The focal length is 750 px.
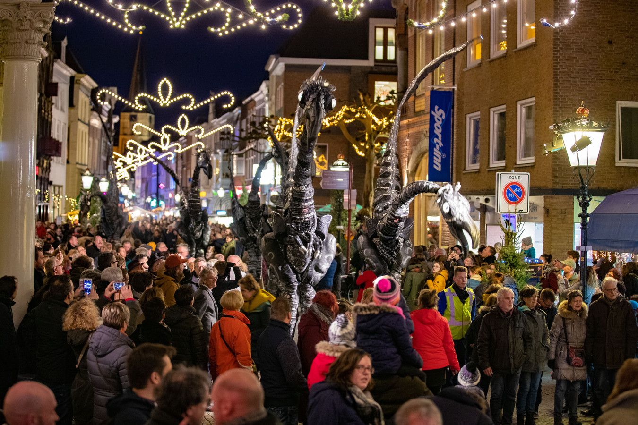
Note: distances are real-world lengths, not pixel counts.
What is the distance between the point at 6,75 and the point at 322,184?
904 cm

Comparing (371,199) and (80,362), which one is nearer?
(80,362)

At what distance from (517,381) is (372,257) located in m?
3.26

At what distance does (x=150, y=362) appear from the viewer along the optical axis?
4.59m

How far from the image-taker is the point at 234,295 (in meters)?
7.19

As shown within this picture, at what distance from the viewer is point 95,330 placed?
6730 mm

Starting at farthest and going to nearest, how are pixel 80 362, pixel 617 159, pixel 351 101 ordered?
1. pixel 351 101
2. pixel 617 159
3. pixel 80 362

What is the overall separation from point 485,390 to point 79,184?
179 ft

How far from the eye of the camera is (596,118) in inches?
763

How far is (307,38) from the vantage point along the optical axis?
44969 millimetres

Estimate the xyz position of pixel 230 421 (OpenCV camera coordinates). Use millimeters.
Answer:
(-439, 1036, 3703)

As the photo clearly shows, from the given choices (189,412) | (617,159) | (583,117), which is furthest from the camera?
(617,159)

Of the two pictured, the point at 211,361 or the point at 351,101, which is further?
the point at 351,101

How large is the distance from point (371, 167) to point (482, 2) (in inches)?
364

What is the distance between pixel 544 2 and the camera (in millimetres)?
19812

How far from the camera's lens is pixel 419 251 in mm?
14359

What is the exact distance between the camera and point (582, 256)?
10.4 metres

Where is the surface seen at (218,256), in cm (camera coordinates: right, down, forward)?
(-173, 75, 1288)

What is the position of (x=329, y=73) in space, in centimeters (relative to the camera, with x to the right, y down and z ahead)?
(62, -814, 4388)

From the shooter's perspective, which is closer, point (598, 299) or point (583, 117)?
point (598, 299)

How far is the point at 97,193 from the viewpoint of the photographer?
971 inches

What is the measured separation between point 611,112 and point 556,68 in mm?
1875

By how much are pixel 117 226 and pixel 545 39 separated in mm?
13199
